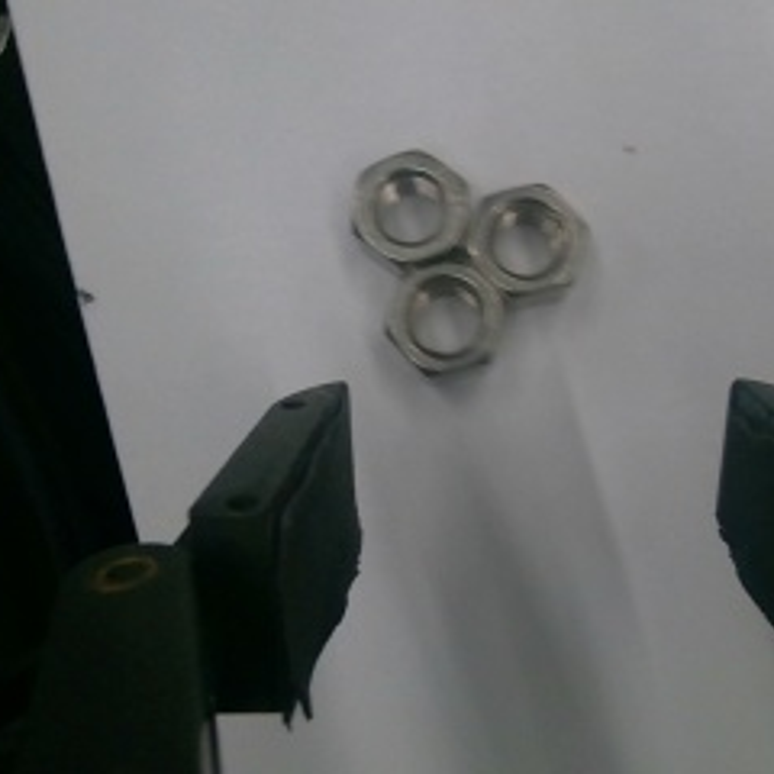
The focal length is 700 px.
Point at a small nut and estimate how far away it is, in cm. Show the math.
Location: (411, 240)
Opposite edges: (356, 209), (469, 209)
Size in pixels = 469 − 356 = 113 px
Physical size ≈ 2.1 cm
Distance = focal length × physical size / size in pixels = 700 × 2.1 / 113 = 13.0 cm
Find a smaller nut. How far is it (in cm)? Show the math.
Location: (524, 214)
Opposite edges: (508, 290), (549, 188)
Size in pixels = √((549 − 508)² + (290 − 188)²) = 110 px
Physical size ≈ 2.1 cm
Distance = focal length × physical size / size in pixels = 700 × 2.1 / 110 = 13.4 cm
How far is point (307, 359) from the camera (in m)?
0.140
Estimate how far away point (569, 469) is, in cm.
13.8
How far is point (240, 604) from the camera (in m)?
0.067
